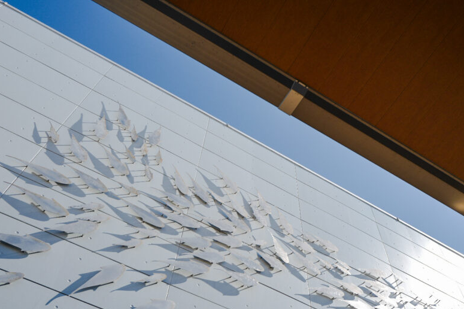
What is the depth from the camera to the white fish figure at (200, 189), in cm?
541.8
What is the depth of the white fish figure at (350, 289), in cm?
572.9
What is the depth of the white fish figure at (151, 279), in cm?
379.3
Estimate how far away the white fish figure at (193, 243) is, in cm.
451.6
